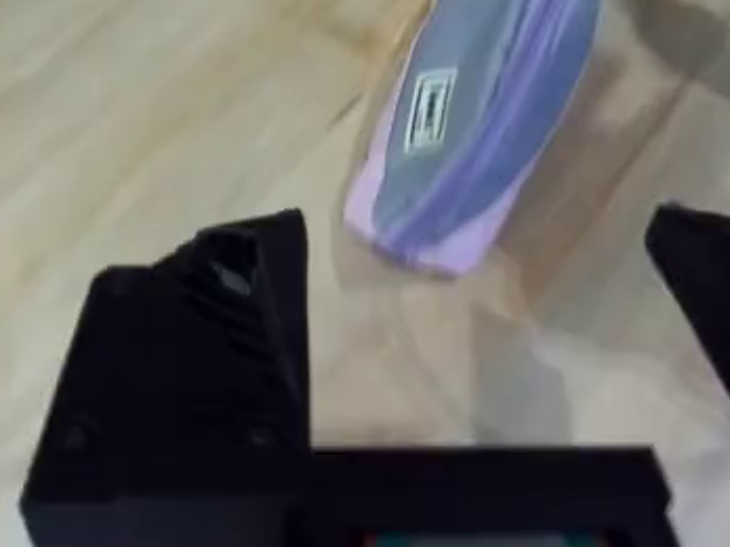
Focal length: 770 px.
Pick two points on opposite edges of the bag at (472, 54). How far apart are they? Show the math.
Actual span ≈ 7.9 cm
Endpoints: (419, 30), (570, 100)
Span in pixels = √((570 - 419)² + (100 - 30)²) = 166 px
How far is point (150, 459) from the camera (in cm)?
10.2
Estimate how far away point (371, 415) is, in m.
0.347
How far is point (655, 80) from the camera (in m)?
0.437
